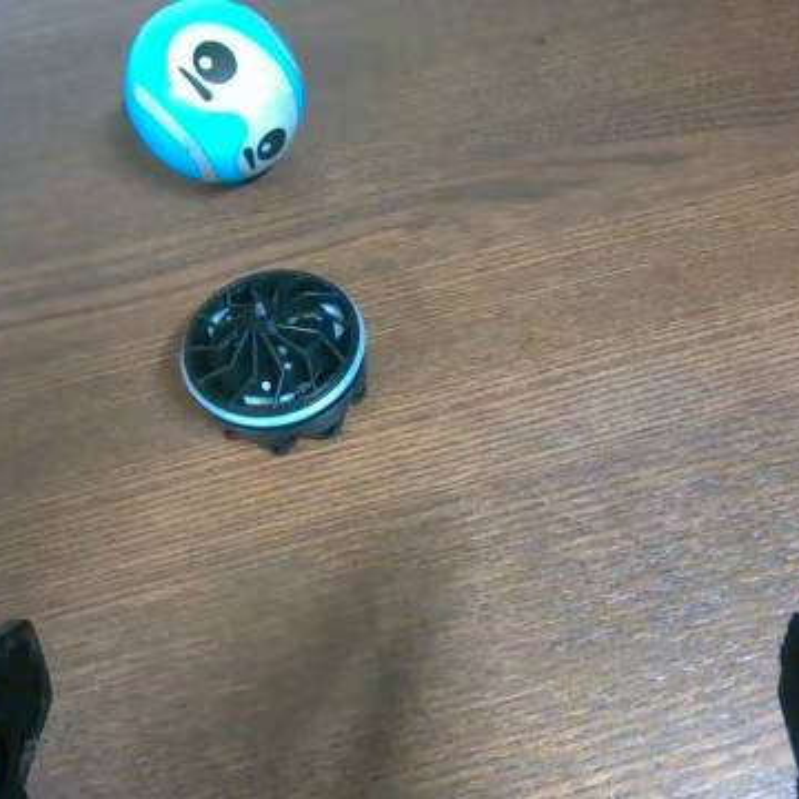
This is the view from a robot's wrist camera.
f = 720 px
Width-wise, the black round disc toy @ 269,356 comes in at 5.3 cm.
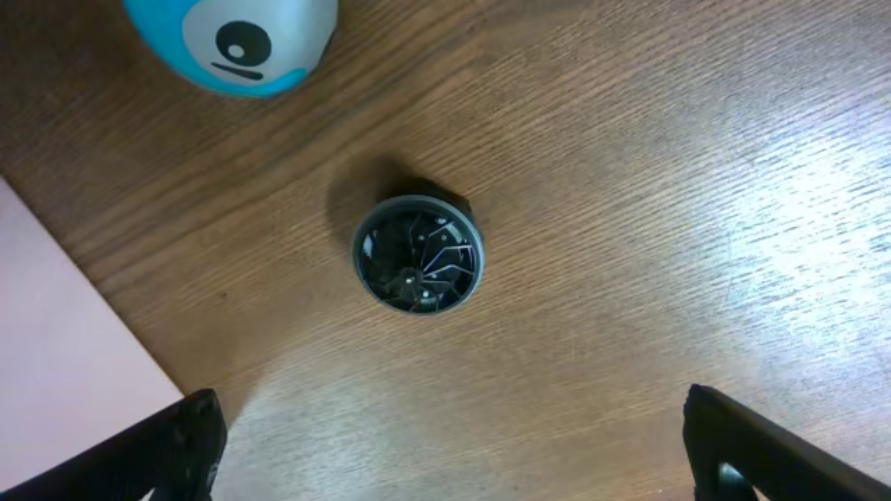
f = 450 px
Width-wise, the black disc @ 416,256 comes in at 5.2 cm.
